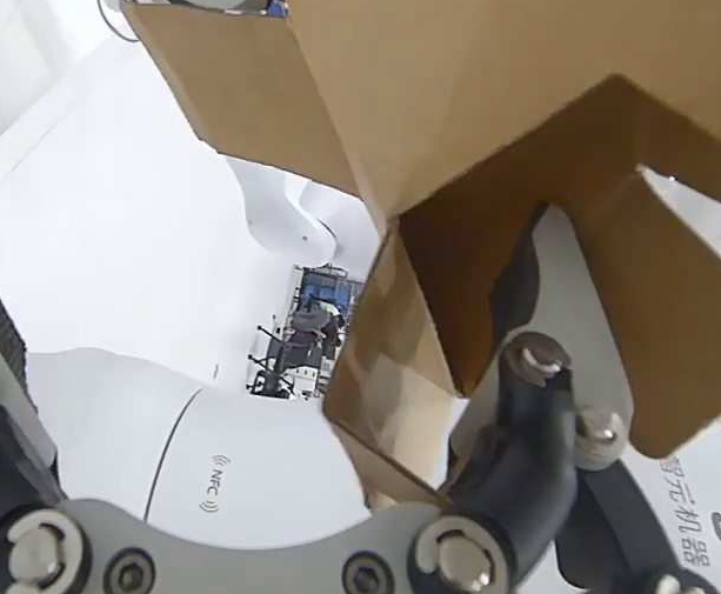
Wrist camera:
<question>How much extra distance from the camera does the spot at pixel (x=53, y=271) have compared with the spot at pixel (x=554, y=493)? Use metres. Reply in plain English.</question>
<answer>The gap is 1.669 metres.</answer>
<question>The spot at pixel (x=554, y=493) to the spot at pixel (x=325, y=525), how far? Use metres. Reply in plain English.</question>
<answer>Just about 0.345 metres.</answer>
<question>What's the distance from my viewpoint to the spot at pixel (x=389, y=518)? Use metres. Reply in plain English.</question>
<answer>Depth: 0.072 metres.</answer>
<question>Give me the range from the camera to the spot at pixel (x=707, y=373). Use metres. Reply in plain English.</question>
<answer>Close to 0.098 metres.</answer>
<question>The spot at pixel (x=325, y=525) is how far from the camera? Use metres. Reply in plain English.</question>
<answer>It's roughly 0.396 metres from the lens.</answer>
